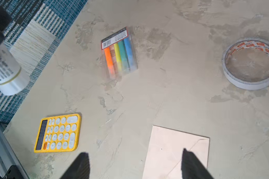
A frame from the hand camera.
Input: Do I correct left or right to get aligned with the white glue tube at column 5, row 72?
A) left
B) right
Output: A)
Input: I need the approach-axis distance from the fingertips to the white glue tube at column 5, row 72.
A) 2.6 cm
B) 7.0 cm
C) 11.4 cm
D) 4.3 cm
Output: B)
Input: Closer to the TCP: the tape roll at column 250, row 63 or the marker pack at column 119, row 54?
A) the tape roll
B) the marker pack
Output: A)
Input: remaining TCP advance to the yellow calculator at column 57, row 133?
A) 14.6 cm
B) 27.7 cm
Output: B)
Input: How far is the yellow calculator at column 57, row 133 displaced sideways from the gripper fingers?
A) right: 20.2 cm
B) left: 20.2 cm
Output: B)
